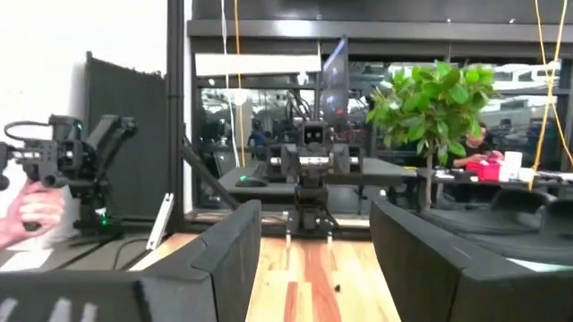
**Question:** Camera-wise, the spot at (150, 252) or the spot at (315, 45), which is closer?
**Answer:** The spot at (150, 252) is closest.

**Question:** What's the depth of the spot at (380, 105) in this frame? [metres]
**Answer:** I'd estimate 0.60 m.

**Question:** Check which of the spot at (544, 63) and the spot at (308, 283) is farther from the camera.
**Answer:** The spot at (544, 63), I'd say.

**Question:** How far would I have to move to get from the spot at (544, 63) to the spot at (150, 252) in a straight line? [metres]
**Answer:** approx 4.66 m

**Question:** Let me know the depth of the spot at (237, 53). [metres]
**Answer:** It's roughly 3.69 m from the lens.

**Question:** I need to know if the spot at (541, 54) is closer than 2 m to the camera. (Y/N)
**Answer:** N

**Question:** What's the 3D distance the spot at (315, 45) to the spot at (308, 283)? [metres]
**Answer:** Estimated: 3.51 m.

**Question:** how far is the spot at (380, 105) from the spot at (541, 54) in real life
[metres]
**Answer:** Just about 4.25 m.

